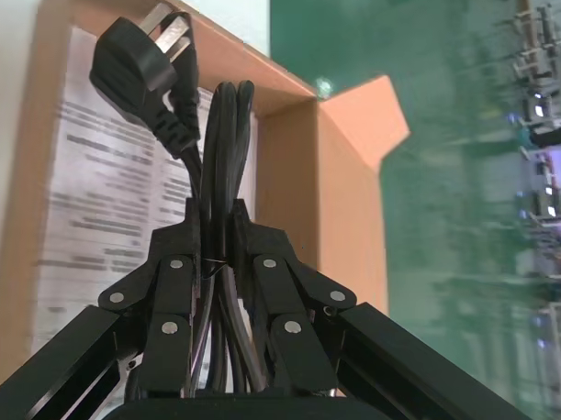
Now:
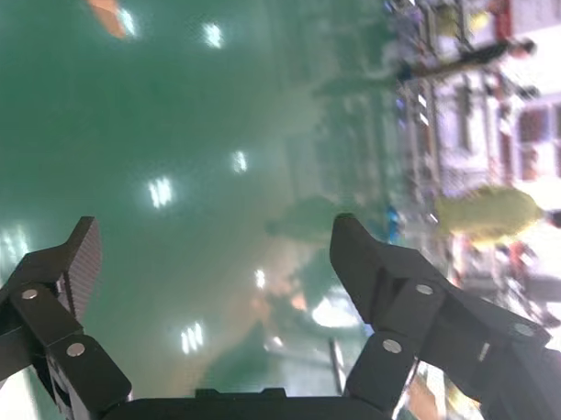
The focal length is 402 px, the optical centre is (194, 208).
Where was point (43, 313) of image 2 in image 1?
on the gripper
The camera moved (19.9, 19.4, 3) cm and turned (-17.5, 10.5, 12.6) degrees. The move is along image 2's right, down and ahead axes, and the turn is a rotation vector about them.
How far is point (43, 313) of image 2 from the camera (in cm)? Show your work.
In image 1: it moves with the camera, so can't triangulate
Estimated depth ≈ 9.6 cm
